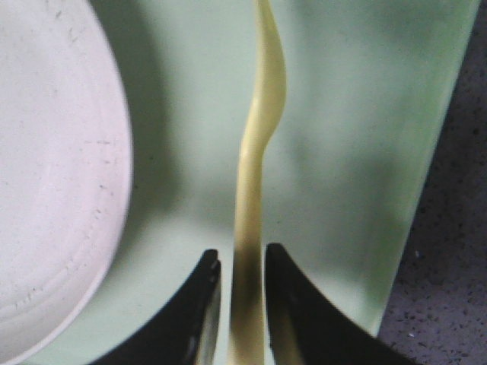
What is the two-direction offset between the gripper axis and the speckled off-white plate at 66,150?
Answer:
Left 7.6 centimeters, up 2.5 centimeters.
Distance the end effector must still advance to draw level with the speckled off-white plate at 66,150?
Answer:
5.1 centimeters.
